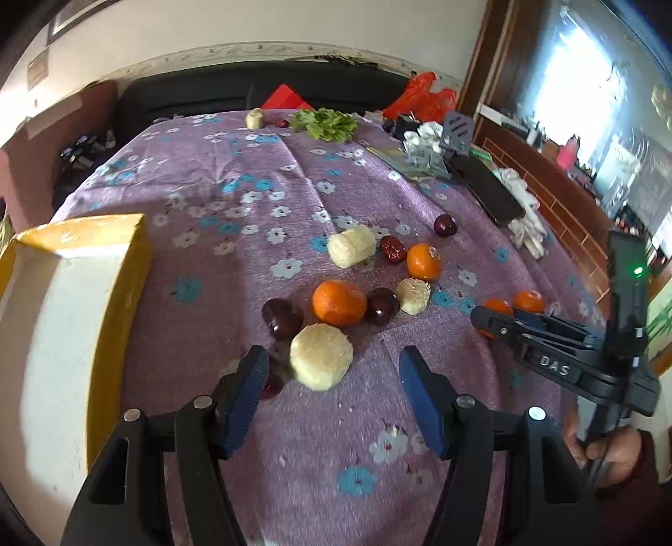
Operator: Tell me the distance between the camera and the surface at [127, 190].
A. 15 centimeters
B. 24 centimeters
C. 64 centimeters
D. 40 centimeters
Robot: B
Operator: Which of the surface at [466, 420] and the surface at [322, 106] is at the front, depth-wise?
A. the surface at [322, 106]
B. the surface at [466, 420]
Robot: B
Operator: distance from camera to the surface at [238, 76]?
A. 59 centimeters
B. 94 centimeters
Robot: B
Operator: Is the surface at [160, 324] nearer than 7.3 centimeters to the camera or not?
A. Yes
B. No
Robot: B
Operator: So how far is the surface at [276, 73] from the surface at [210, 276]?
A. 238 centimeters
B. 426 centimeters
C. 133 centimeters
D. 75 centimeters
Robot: C
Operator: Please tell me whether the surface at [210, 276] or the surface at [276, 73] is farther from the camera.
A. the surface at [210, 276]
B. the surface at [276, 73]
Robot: B
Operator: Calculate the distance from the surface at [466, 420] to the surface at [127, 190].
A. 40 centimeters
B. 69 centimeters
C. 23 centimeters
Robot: A
